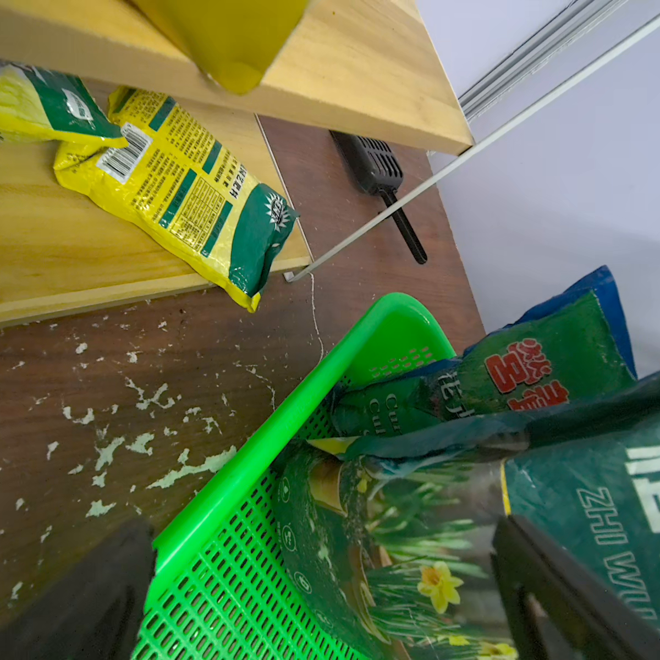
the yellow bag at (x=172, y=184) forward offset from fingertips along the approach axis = 8.1 inches.
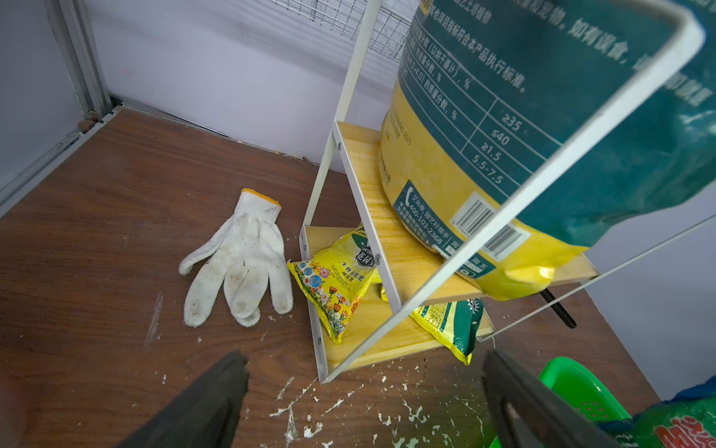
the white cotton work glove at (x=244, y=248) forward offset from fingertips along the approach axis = 9.2 inches.
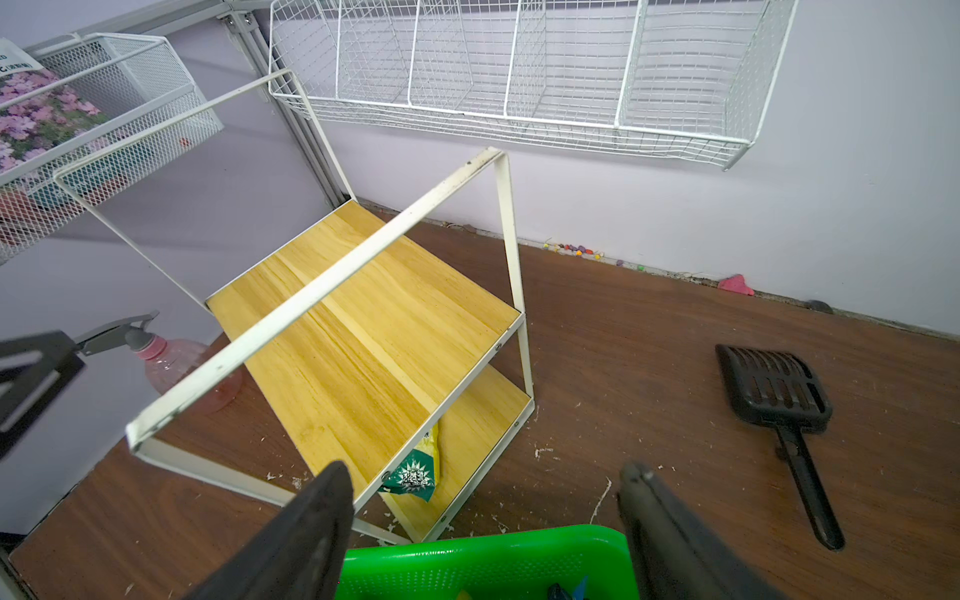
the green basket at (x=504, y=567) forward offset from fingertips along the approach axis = 4.3 inches.
